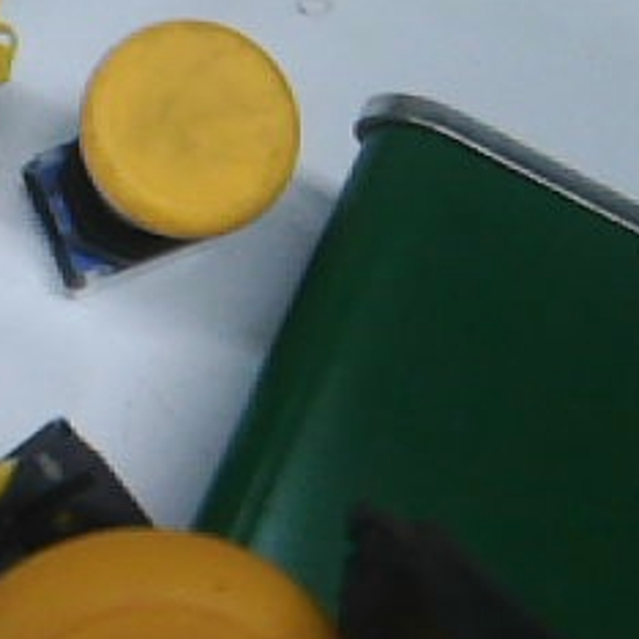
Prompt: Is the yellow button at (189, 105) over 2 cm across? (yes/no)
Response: yes

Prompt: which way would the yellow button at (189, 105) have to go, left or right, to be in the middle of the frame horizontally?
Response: right

